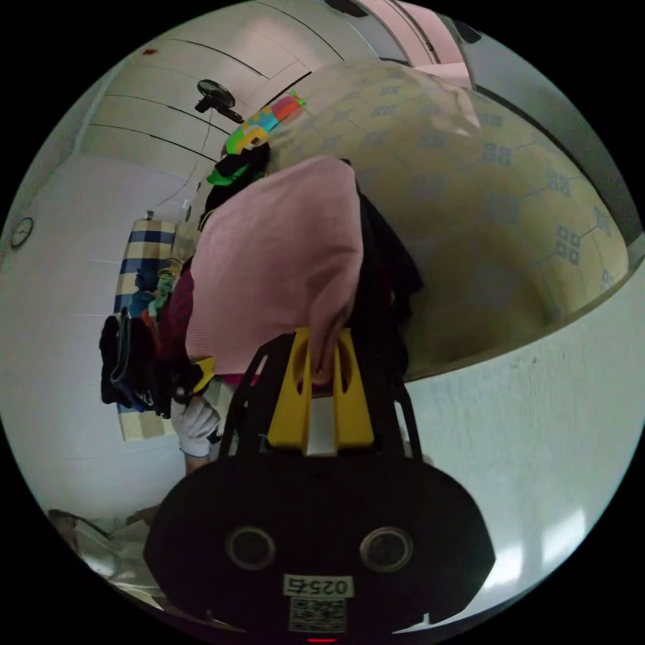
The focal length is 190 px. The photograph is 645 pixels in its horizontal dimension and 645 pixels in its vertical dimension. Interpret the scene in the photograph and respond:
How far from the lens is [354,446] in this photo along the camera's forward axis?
6.0 centimetres

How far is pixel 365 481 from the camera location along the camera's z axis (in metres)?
0.043
